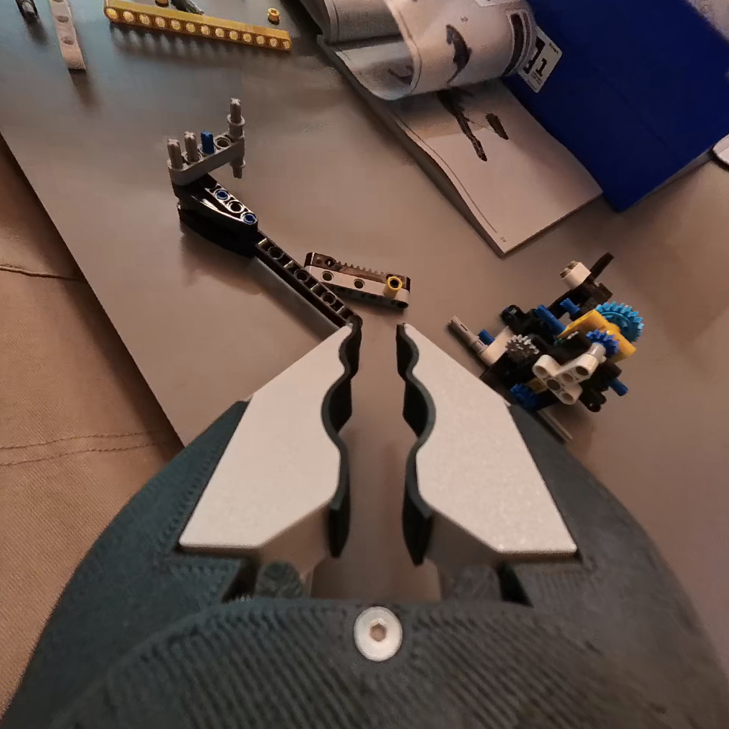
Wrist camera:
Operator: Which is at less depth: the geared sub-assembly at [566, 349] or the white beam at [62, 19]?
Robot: The geared sub-assembly
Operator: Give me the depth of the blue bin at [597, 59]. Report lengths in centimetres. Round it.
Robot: 25 centimetres
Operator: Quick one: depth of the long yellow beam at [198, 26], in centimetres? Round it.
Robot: 24 centimetres
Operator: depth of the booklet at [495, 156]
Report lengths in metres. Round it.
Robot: 0.27 metres
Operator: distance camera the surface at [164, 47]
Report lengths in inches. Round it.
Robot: 9 inches
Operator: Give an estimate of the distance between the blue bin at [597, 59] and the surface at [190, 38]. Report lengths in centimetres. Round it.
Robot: 26 centimetres
